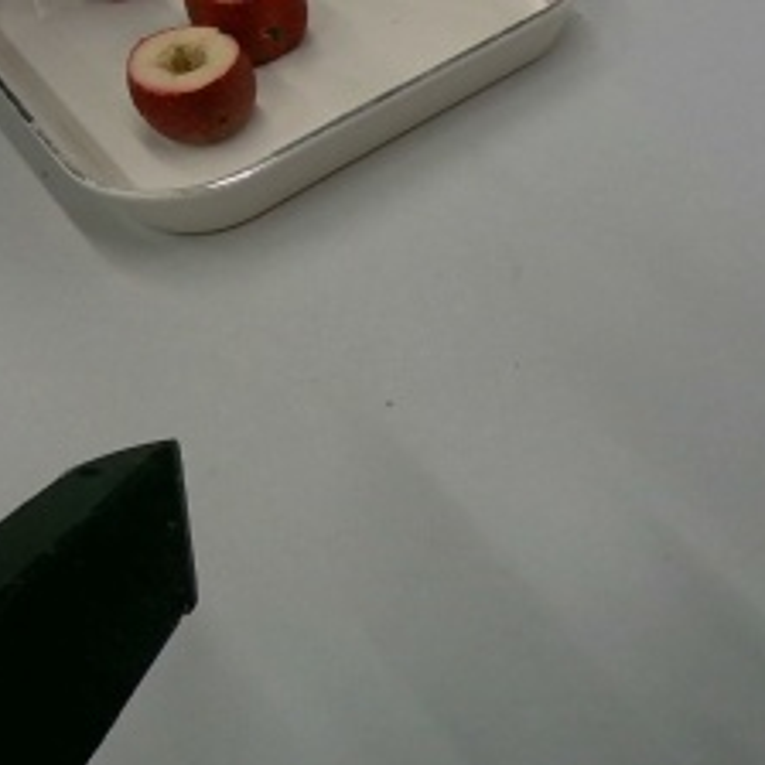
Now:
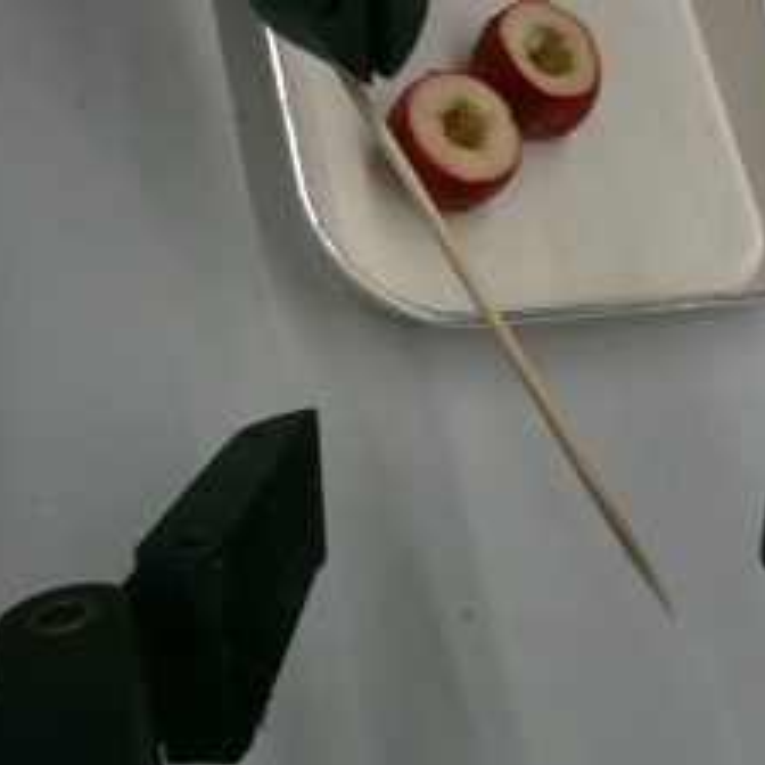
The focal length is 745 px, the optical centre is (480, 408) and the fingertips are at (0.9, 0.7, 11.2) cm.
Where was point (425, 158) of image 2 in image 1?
[157, 95]
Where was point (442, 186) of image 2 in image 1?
[189, 108]
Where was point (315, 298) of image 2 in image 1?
[147, 250]
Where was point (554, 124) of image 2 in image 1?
[281, 27]
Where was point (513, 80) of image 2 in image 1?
[216, 12]
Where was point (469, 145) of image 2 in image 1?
[194, 68]
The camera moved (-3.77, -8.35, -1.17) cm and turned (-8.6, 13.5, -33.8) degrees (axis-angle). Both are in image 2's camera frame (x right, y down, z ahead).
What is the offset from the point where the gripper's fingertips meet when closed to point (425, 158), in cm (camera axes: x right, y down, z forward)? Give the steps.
Same point in image 1: (157, 95)
Lens distortion: small
Without the rotation = (157, 95) rotated by (8.6, -13.5, 33.8) degrees = (218, -304)
Shift in y = -304 - 158 = -462 px
Pixels from centre = -304 - 408 = -712 px
Depth = (focal length × move down - pixels from centre × move ahead) / shift = (745 × (-8.35) - (-712) × (-1.17)) / (-462) = (-6220.75 - 833.04) / (-462) = -7053.79 / (-462) = 15.3 cm
Right of the camera = (x - centre x) × depth / focal length = (425 - 480) × 15.3 / 745 = -1.1 cm
Down from the camera = (y - centre y) × depth / focal length = (158 - 408) × 15.3 / 745 = -5.1 cm
From the fingertips = (right, down, depth) - fingertips = (-1.1, -5.1, 15.3) - (0.9, 0.7, 11.2) = (-2.0, -5.8, 4.1) cm
Is that point where the fingertips would close? no
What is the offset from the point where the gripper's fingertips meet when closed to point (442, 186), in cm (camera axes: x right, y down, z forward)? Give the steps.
Same point in image 1: (189, 108)
Lens distortion: small
Without the rotation = (189, 108) rotated by (8.6, -13.5, 33.8) degrees = (244, -260)
Shift in y = -260 - 186 = -446 px
Pixels from centre = -260 - 408 = -668 px
Depth = (focal length × move down - pixels from centre × move ahead) / shift = (745 × (-8.35) - (-668) × (-1.17)) / (-446) = (-6220.75 - 781.56) / (-446) = -7002.31 / (-446) = 15.7 cm
Right of the camera = (x - centre x) × depth / focal length = (442 - 480) × 15.7 / 745 = -0.8 cm
Down from the camera = (y - centre y) × depth / focal length = (186 - 408) × 15.7 / 745 = -4.7 cm
From the fingertips = (right, down, depth) - fingertips = (-0.8, -4.7, 15.7) - (0.9, 0.7, 11.2) = (-1.7, -5.4, 4.5) cm
Is that point where the fingertips would close? no
